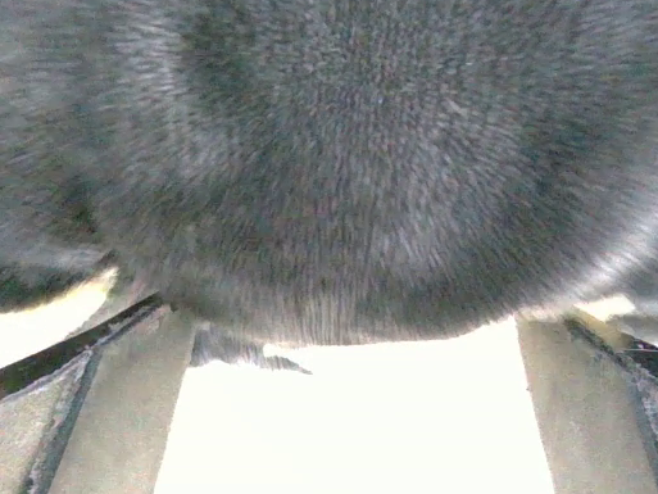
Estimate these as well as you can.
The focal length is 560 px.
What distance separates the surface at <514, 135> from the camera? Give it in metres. Approx. 0.081 m.
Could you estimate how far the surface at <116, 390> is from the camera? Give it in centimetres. Approx. 10.4 cm.
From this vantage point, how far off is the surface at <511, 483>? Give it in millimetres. Approx. 255 mm.
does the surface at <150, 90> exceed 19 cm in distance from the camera No.
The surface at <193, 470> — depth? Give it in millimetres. Approx. 264 mm.
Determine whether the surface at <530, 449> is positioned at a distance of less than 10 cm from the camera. No.
